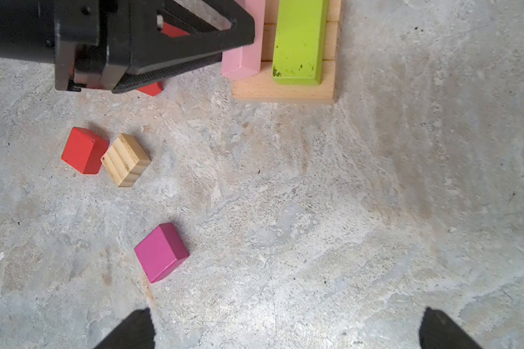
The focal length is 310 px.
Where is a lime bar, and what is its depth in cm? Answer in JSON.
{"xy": [298, 47], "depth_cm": 19.7}
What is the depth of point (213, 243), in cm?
23.5
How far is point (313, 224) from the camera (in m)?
0.213
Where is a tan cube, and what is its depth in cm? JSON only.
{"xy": [124, 160], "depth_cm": 25.1}
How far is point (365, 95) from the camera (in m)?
0.210
